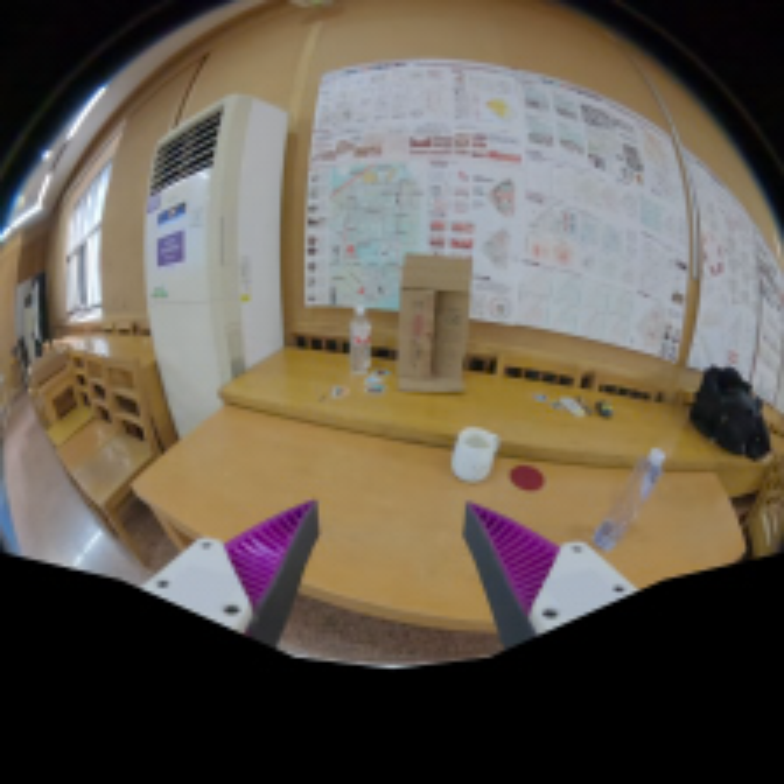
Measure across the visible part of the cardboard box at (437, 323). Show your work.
Physical size ~ 21.6 cm
Edges: (400, 323), (467, 323)
Apparent size = 467 - 400 = 67 px
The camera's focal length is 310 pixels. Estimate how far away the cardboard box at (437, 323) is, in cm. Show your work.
Depth = focal length * physical size / apparent size = 310 * 21.6 / 67 = 99.9 cm
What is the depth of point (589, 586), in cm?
6.5
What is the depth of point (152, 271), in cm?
82.8
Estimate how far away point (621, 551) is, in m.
0.427
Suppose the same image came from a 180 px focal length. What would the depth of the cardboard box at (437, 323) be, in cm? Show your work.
Depth = focal length * physical size / apparent size = 180 * 21.6 / 67 = 58.0 cm
